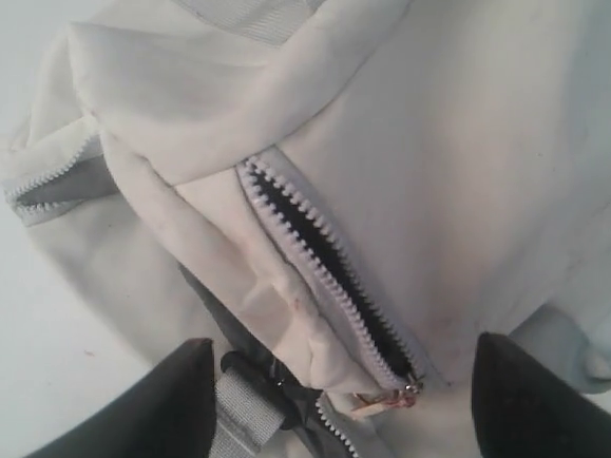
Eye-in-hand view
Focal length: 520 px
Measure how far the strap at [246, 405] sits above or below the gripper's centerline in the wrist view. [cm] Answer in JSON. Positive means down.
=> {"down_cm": 9.2}
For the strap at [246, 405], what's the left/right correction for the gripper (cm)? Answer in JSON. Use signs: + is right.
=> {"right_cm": -4.4}
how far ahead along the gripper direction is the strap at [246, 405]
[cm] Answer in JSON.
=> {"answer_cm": 10.1}
